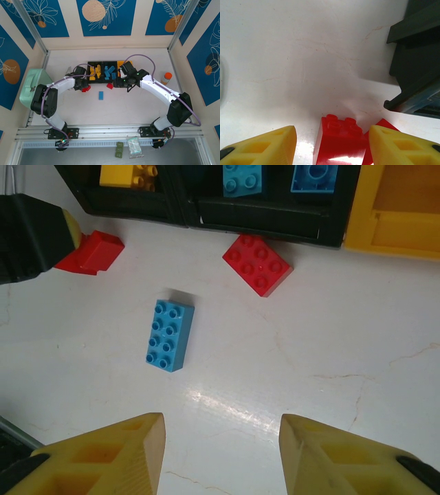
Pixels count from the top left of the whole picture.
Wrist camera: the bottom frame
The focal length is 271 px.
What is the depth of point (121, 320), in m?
0.299
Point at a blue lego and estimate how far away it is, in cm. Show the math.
Location: (170, 335)
Opposite edges: (162, 369), (176, 301)
Apparent size = √((176 - 162)² + (369 - 301)²) = 69 px
Actual size ≈ 6.5 cm
Depth = focal length · actual size / apparent size = 271 · 6.5 / 69 = 25.5 cm
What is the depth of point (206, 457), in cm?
26.8
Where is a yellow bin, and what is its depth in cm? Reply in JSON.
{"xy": [398, 230], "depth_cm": 15.2}
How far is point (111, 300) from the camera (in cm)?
30.3
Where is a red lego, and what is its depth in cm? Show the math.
Location: (257, 265)
Opposite edges: (234, 241), (278, 284)
Apparent size = √((278 - 234)² + (284 - 241)²) = 62 px
Actual size ≈ 5.0 cm
Depth = focal length · actual size / apparent size = 271 · 5.0 / 62 = 21.9 cm
